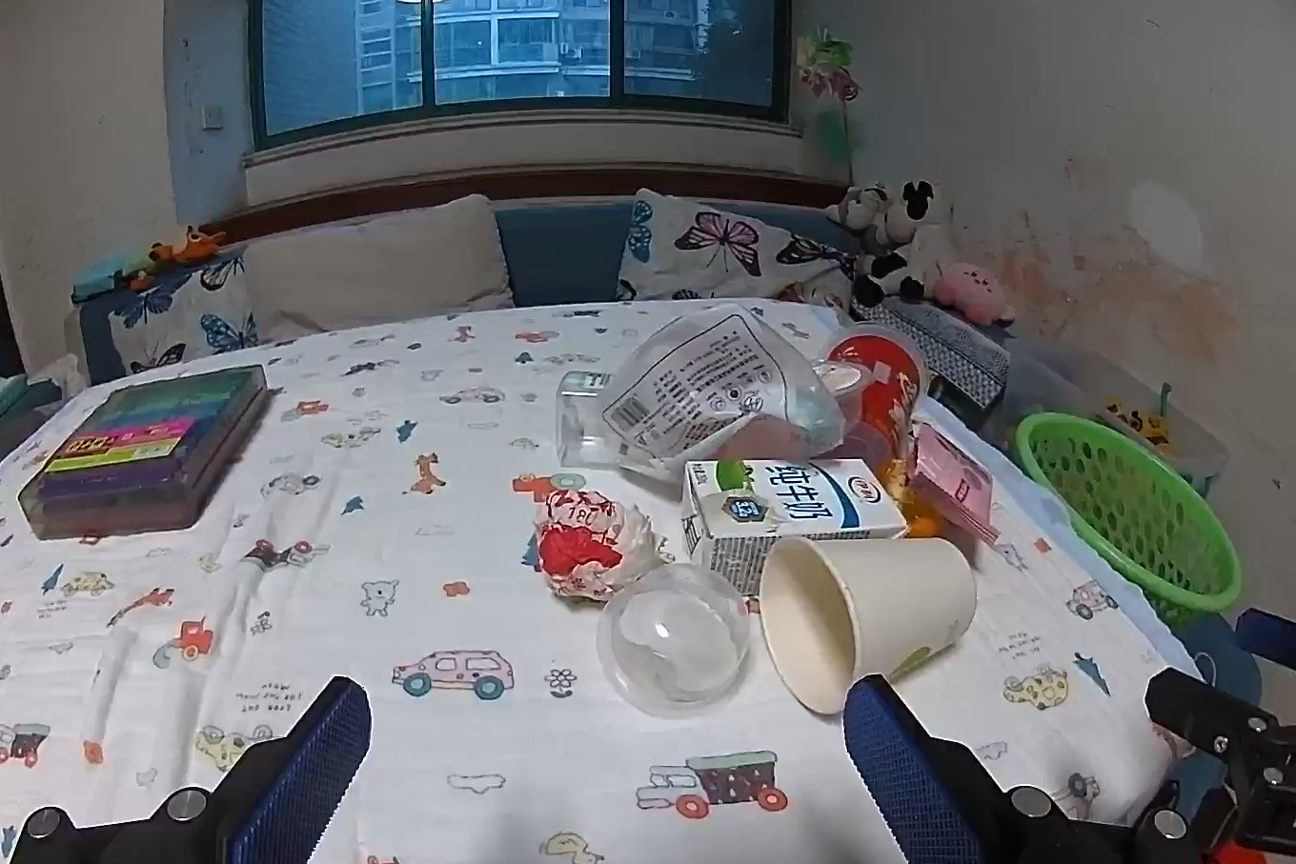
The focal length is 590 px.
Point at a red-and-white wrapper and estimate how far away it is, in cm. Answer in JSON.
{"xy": [595, 545], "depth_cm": 25.8}
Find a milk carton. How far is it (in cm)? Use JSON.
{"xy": [738, 507], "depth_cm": 27.7}
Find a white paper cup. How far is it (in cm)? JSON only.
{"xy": [818, 610], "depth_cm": 25.0}
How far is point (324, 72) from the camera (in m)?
1.502
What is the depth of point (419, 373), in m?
0.518
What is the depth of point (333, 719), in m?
0.089
